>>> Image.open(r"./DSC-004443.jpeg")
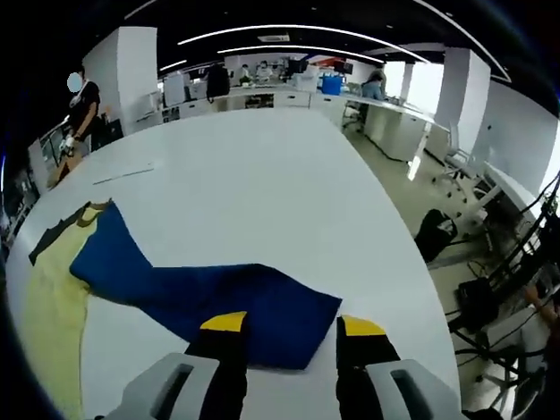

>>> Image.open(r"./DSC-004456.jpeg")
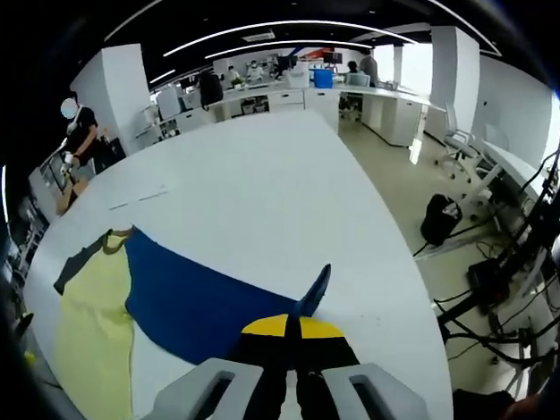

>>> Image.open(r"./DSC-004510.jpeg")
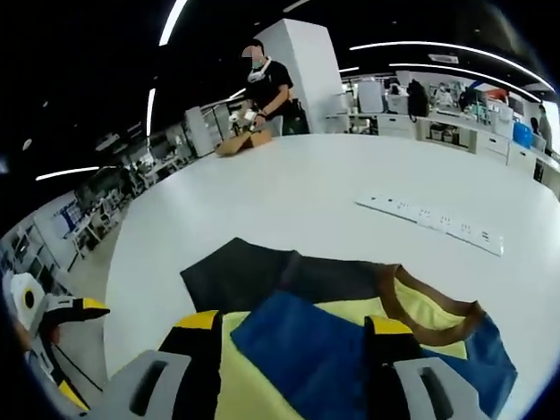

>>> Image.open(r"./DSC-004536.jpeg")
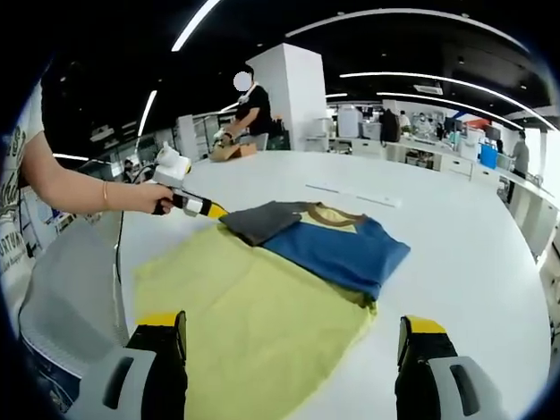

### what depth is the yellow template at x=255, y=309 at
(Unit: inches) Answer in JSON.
{"answer_in": 8.1}

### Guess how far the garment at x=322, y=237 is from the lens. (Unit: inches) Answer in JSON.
{"answer_in": 12.6}

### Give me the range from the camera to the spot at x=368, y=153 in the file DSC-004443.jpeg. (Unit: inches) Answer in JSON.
{"answer_in": 91.7}

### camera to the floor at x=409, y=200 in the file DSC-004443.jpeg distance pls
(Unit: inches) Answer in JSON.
{"answer_in": 62.7}

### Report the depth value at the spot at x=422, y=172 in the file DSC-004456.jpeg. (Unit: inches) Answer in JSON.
{"answer_in": 67.4}

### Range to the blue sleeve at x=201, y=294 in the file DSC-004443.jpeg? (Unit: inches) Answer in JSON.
{"answer_in": 5.4}

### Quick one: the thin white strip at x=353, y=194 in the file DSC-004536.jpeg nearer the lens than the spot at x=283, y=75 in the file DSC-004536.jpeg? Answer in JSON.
{"answer": true}

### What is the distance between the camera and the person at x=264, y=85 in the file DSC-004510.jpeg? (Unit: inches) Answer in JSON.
{"answer_in": 46.6}

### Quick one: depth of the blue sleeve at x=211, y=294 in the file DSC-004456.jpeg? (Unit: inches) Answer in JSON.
{"answer_in": 7.9}

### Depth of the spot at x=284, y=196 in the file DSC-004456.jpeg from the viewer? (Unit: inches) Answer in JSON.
{"answer_in": 12.9}

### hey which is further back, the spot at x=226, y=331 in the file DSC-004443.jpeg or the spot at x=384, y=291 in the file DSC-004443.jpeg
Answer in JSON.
{"answer": "spot at x=384, y=291 in the file DSC-004443.jpeg"}

